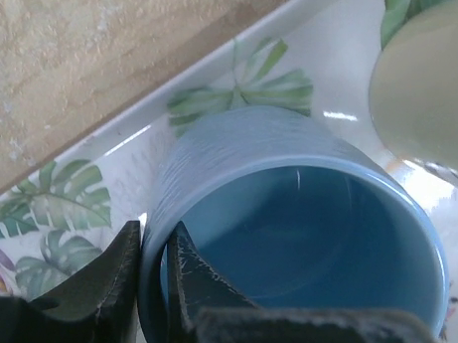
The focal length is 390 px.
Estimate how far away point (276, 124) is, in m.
0.148
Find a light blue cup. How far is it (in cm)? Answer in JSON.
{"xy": [293, 215], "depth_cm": 19.7}
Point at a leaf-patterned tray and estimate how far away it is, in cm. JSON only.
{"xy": [306, 61], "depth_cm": 18.0}
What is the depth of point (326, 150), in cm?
11.3
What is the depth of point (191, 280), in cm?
8.8
